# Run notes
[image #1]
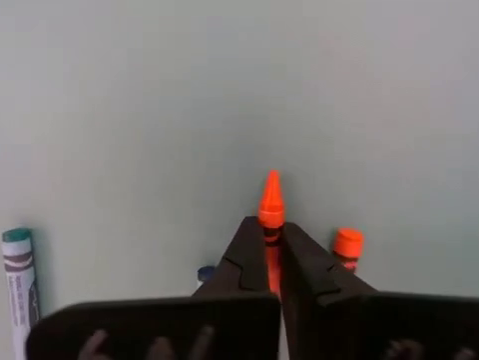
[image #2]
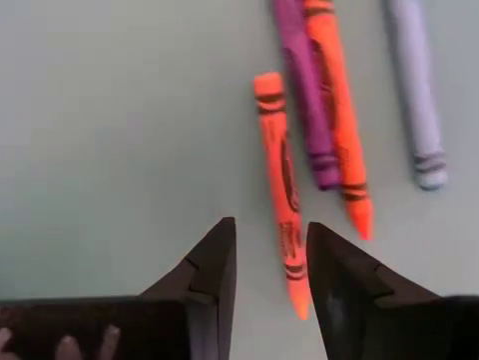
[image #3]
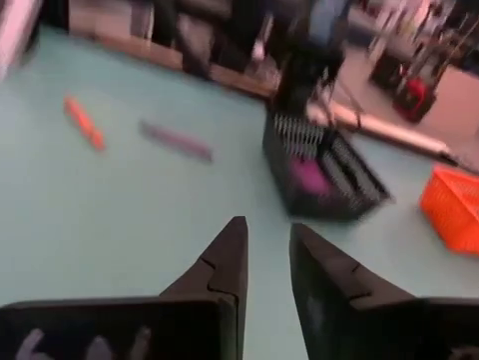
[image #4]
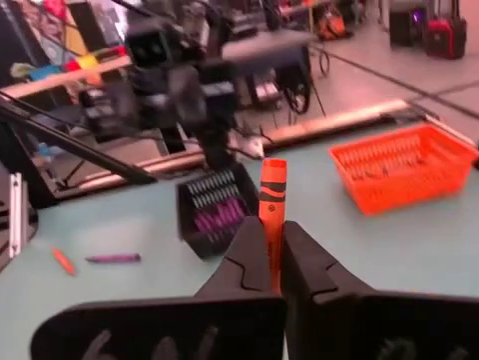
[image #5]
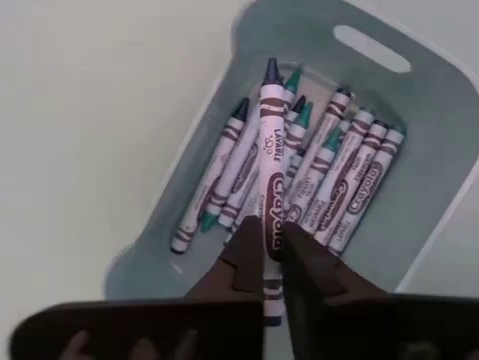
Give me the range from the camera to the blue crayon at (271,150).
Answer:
10.8 cm
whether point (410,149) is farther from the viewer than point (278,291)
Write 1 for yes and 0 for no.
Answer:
1
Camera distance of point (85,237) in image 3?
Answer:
23.3 cm
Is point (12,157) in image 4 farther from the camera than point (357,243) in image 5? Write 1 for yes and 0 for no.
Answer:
1
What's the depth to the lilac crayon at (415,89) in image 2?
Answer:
9.3 cm
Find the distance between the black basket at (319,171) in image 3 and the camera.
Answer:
42.9 cm
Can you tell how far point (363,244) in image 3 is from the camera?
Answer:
34.0 cm
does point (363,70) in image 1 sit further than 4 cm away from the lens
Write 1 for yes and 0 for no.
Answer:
1
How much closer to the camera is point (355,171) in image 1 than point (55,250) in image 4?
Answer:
42.3 cm
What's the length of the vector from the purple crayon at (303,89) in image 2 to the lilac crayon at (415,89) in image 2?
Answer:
3.3 cm
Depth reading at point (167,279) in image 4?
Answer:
40.4 cm
